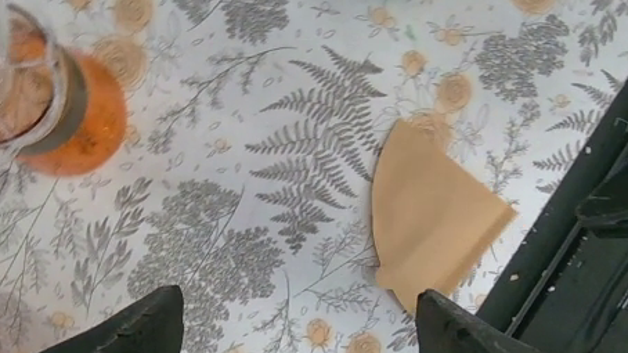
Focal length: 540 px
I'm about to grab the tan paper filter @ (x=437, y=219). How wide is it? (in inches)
approx. 4.1 in
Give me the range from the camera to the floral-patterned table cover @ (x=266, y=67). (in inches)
approx. 15.9 in
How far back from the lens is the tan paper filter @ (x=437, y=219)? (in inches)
approx. 16.7 in
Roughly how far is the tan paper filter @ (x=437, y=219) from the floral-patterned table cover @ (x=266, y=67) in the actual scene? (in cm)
approx. 17.6 cm
